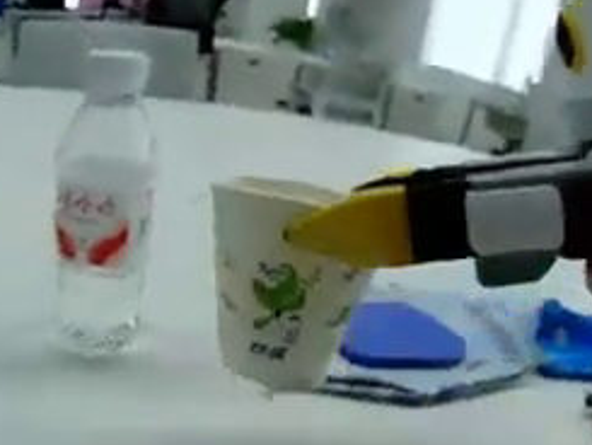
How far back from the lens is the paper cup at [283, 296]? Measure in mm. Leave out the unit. 203
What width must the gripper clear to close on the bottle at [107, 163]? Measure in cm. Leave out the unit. 5.1
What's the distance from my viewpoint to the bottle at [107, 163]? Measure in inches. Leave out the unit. 9.8
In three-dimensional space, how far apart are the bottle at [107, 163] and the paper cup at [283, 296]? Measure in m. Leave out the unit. 0.117
